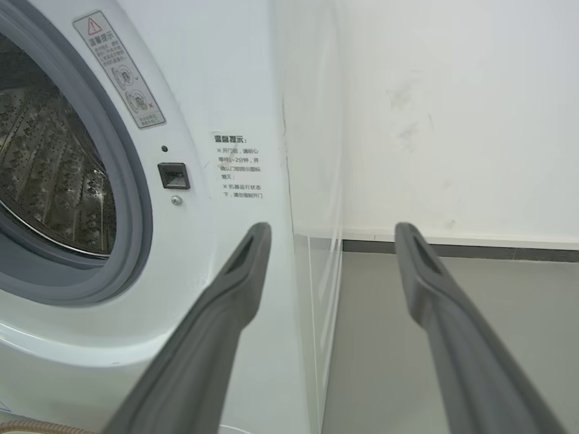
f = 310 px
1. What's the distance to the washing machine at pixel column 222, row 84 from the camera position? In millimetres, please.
203 millimetres
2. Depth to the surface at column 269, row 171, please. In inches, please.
8.9 inches
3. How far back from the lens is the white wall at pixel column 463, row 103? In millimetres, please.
710 millimetres
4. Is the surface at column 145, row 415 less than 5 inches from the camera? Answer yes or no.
yes
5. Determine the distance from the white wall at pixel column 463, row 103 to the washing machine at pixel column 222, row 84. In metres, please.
0.711 metres
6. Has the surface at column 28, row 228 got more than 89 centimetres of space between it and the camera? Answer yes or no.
no
